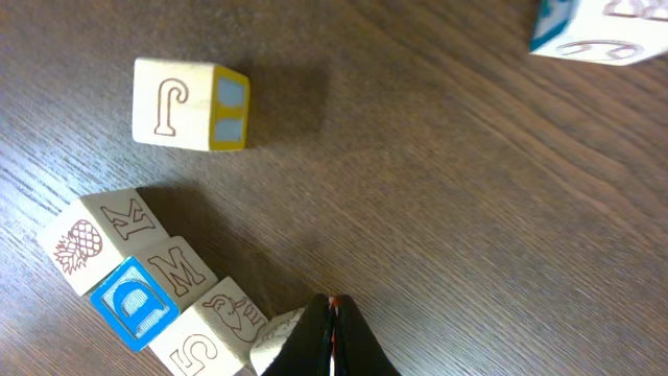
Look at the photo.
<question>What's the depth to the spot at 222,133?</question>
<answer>Around 4.9 in.</answer>
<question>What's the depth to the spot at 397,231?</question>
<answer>Around 5.5 in.</answer>
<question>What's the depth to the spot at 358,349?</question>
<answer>Around 2.5 in.</answer>
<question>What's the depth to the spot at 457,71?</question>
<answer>Around 5.1 in.</answer>
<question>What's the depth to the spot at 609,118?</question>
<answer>Around 4.8 in.</answer>
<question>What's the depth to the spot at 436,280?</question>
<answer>Around 5.5 in.</answer>
